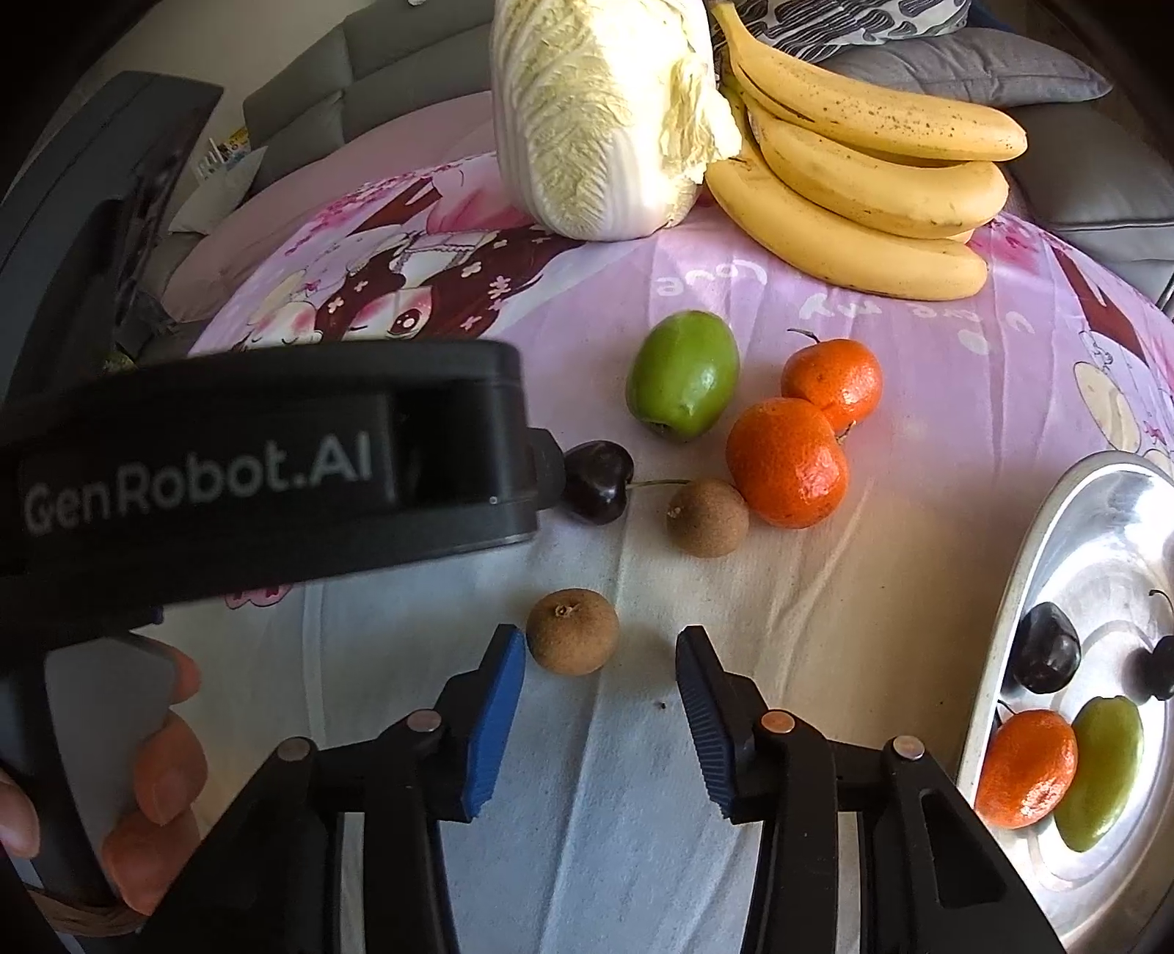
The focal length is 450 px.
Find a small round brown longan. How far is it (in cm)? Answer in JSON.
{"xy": [574, 632], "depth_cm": 11.7}
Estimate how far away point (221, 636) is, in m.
0.164
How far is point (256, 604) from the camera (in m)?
0.167
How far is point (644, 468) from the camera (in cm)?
15.3
